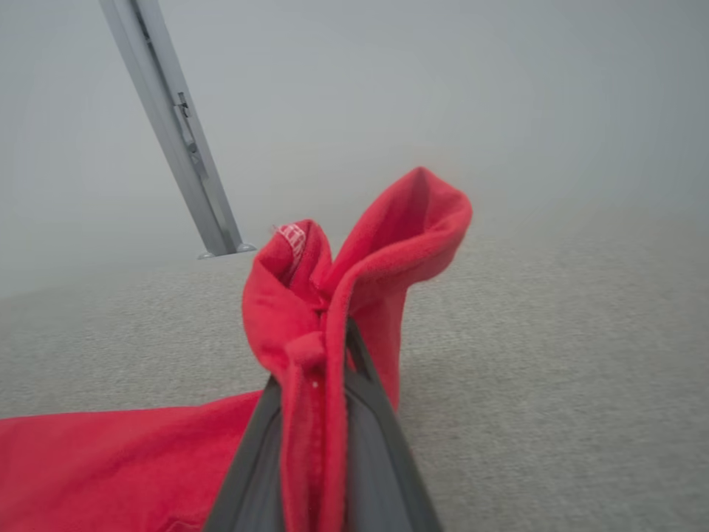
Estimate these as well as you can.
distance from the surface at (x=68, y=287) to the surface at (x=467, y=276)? Somewhere around 402 millimeters.
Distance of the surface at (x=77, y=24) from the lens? 476 millimeters from the camera.
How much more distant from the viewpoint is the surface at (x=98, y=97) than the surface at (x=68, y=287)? Looks like 161 millimeters.
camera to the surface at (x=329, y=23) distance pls I'd estimate 505 millimeters.
